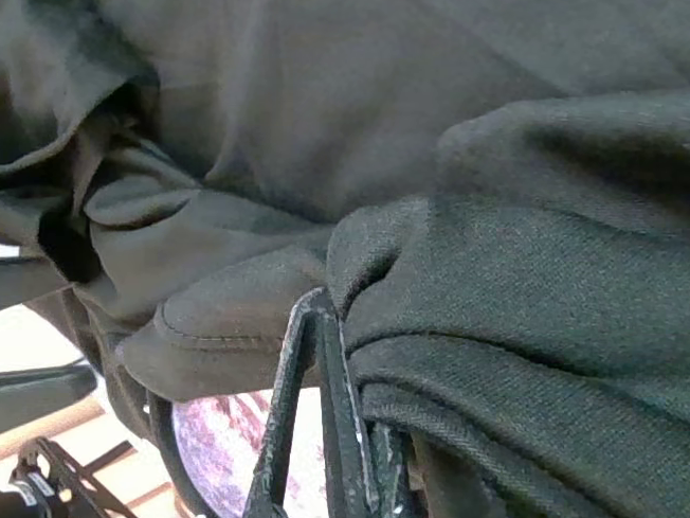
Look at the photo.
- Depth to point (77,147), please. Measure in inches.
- about 9.5 in
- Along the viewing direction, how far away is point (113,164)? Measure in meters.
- about 0.242 m
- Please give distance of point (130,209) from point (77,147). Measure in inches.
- about 1.4 in
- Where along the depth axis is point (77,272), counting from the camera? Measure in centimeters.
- about 25.9 cm
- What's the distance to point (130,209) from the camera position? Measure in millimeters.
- about 231 mm
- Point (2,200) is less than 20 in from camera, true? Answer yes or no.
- yes
